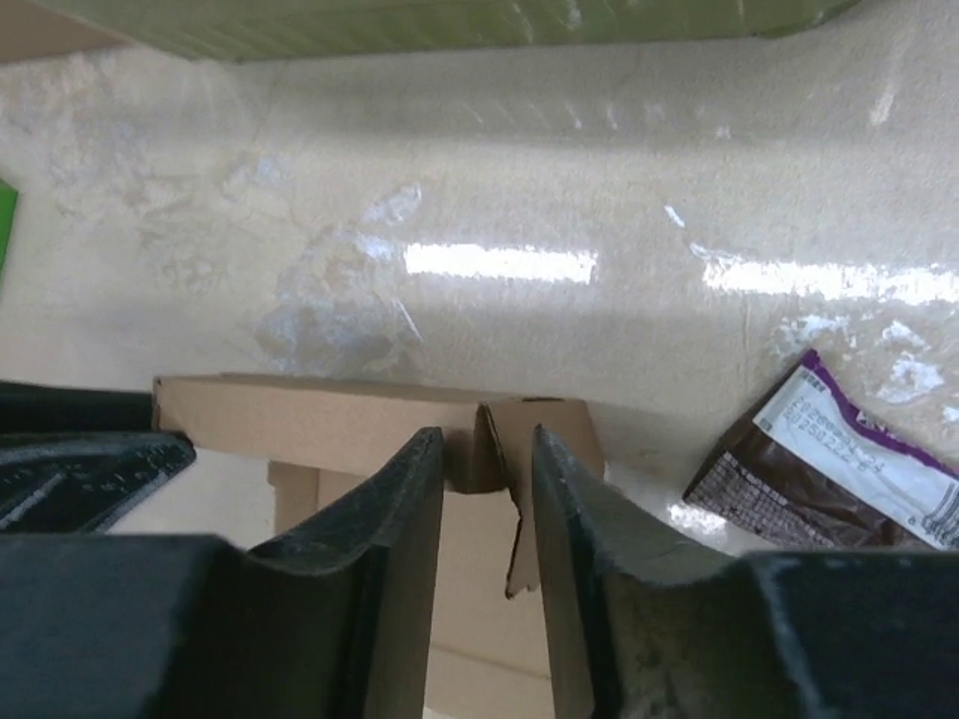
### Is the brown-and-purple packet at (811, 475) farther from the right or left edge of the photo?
left

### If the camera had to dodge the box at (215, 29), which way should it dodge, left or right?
right

